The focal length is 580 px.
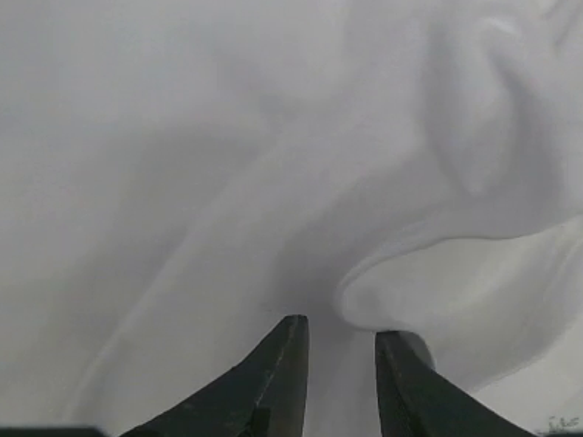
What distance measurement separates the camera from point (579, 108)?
14.8 cm

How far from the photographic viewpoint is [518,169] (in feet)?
0.477

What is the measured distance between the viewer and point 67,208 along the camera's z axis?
0.495 ft

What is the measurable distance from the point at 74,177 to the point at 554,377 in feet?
0.501

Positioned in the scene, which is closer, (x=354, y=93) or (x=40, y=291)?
(x=354, y=93)

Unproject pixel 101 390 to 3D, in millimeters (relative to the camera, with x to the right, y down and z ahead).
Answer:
(-56, 51, 172)

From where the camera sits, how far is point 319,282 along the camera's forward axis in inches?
6.21

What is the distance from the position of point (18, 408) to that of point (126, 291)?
0.169ft

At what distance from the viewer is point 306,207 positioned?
15.0 cm

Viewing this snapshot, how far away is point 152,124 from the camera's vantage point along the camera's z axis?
0.471 ft

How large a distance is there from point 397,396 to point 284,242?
6.9cm

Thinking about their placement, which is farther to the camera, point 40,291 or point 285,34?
point 40,291

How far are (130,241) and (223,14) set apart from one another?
62mm

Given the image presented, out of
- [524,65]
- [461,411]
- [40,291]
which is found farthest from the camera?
[40,291]

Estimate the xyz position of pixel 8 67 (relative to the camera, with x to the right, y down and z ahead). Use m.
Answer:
(-0.063, -0.033, 0.136)

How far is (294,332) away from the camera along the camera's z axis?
12.9 cm

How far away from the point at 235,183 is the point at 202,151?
0.44 inches

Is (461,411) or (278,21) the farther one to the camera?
(278,21)

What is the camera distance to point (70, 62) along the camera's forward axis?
0.137 meters

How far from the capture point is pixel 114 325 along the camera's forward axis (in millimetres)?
167

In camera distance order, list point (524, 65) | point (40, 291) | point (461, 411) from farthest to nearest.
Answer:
point (40, 291) → point (524, 65) → point (461, 411)

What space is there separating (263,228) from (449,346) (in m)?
0.064

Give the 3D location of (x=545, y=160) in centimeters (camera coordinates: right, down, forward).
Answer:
(6.5, -1.5, 14.3)
